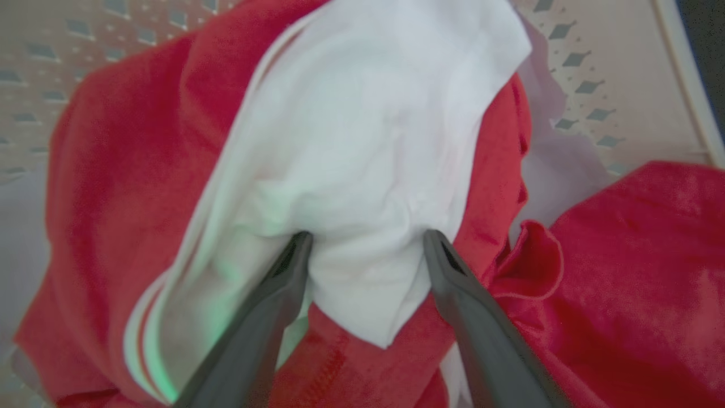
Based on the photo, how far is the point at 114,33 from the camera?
0.099m

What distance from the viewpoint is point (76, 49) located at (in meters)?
0.094
